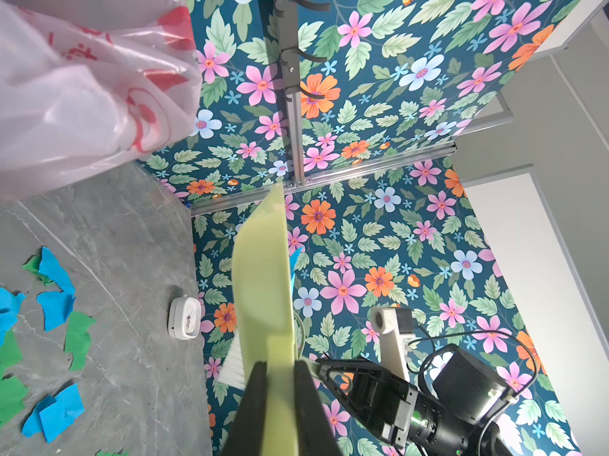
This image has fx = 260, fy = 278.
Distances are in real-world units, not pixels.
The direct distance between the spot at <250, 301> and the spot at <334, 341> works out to 75.1 centimeters.
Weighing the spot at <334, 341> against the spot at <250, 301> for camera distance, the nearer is the spot at <250, 301>.
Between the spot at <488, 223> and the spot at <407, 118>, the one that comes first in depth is the spot at <407, 118>.
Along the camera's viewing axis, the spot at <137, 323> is 46.9 centimeters out.
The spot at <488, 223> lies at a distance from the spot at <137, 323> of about 106.9 centimeters.
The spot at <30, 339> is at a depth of 27.5 centimeters.
